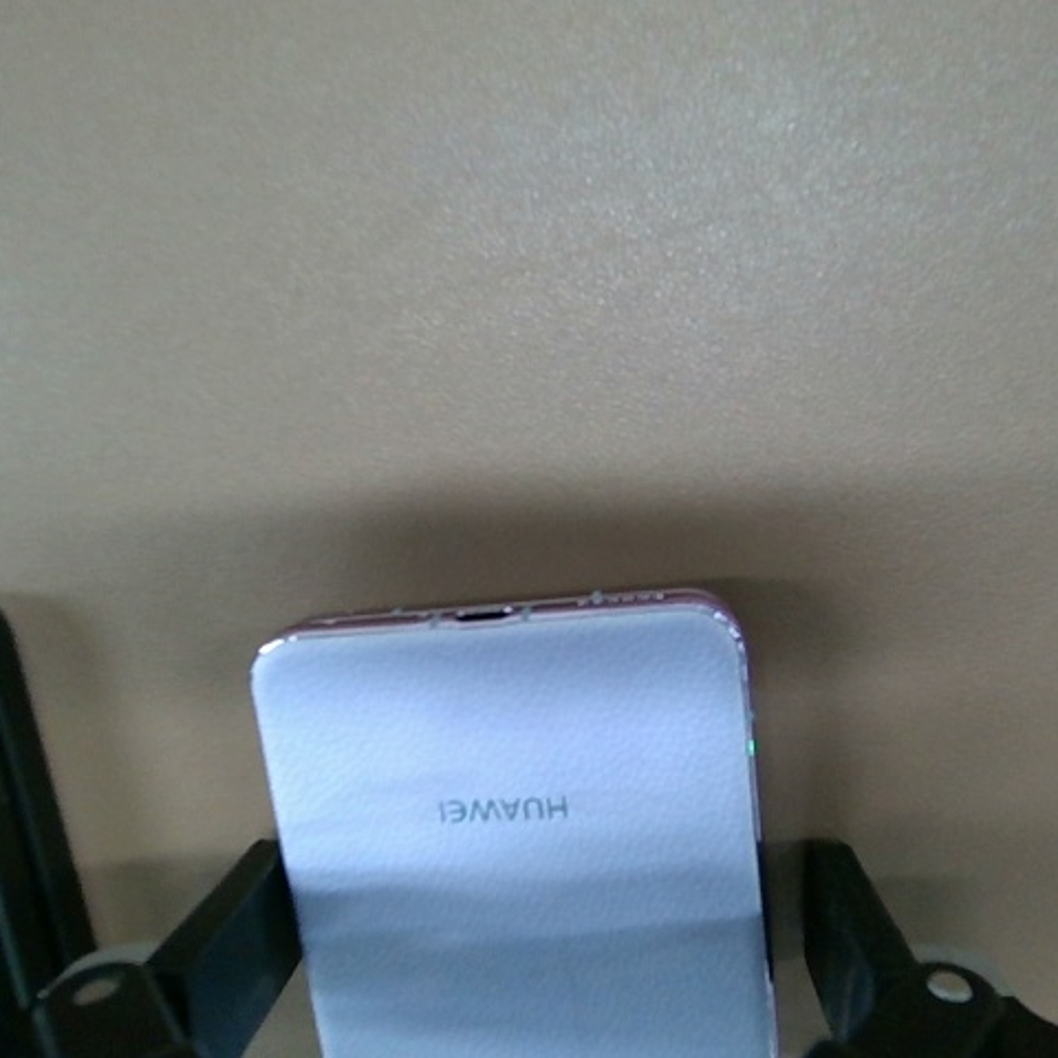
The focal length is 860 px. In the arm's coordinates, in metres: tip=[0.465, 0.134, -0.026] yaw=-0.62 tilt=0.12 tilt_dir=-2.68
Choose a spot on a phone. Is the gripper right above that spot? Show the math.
Phone: pixel (510, 783)
Going straight down, the gripper lands at: (555, 861)
Offset right in the image ≈ -0.002 m
Offset up in the image ≈ 0.033 m
Image right, in the arm's axes = (cos(yaw), sin(yaw)) = (cos(-0.62), sin(-0.62)) = (0.814, -0.581)
Image up, in the arm's axes = (-sin(yaw), cos(yaw)) = (0.581, 0.814)
Move = offset right × image right + offset up × image up = -0.002 × (0.814, -0.581) + 0.033 × (0.581, 0.814) = (0.018, 0.028) m
Target = tip + move = (0.465, 0.134) + (0.018, 0.028) = (0.483, 0.162) m
Distance to move = √(0.018² + 0.028²) = 0.033 m
Lined up (within 0.02 m)? 0.033 ≥ 0.02, so no
